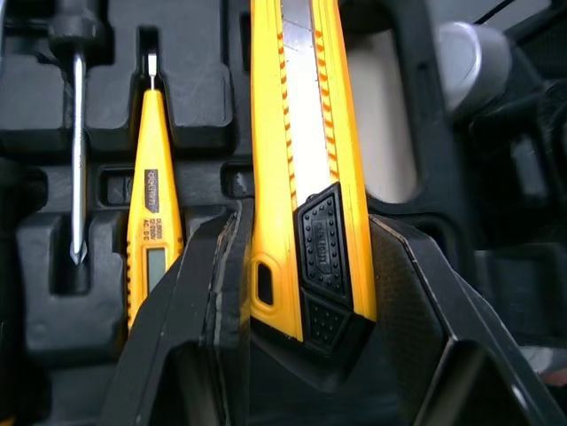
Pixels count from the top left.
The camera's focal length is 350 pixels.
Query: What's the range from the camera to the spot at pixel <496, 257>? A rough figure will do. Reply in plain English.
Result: The depth of the spot at pixel <496, 257> is 12 cm.
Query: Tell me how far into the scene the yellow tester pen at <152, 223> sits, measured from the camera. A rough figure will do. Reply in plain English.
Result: The range from the camera to the yellow tester pen at <152, 223> is 11 cm.
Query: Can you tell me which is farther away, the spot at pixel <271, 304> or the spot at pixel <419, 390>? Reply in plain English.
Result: Out of the spot at pixel <271, 304> and the spot at pixel <419, 390>, the one further from the camera is the spot at pixel <271, 304>.
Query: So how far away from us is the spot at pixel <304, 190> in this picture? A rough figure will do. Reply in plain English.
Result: The z-distance from the camera to the spot at pixel <304, 190> is 9 cm.
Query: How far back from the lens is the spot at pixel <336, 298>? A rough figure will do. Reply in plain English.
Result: The range from the camera to the spot at pixel <336, 298> is 8 cm.
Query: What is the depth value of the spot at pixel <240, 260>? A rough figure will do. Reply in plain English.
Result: The spot at pixel <240, 260> has a depth from the camera of 7 cm.
